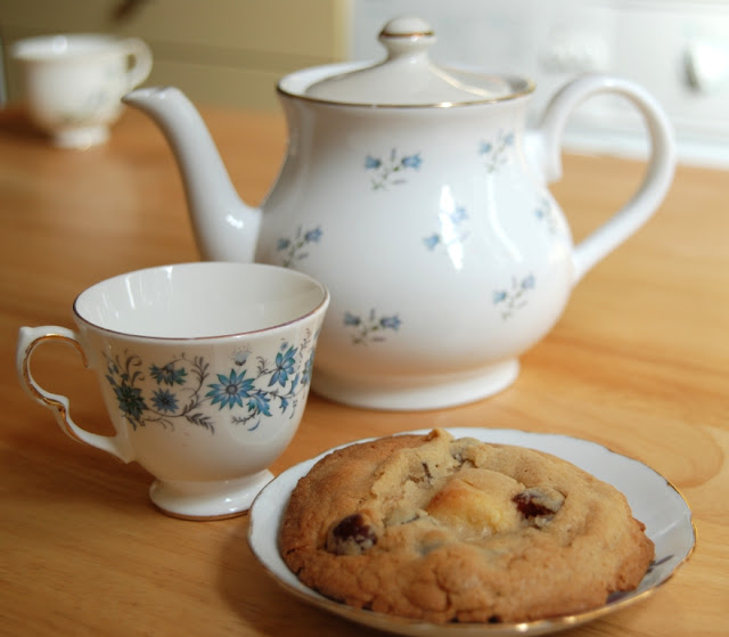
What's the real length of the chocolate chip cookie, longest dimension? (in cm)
11.3cm
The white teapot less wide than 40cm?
Yes
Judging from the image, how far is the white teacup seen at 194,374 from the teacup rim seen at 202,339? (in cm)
1.3cm
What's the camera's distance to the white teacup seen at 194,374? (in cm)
47.7cm
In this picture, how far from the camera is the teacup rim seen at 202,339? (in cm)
47.3cm
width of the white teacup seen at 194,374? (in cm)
9.9cm
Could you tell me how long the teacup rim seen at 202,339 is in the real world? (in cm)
9.0cm
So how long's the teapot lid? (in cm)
8.7cm
